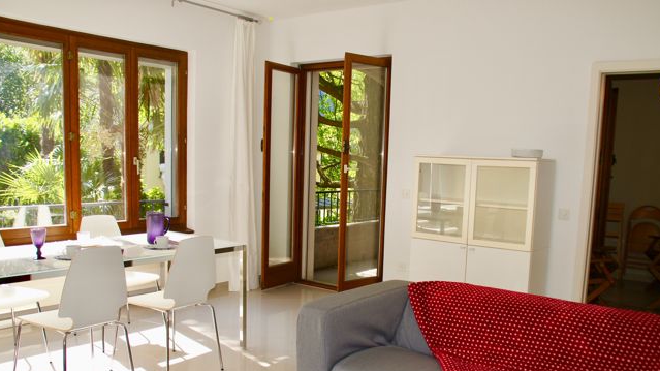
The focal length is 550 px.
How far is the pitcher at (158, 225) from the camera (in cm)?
375.5
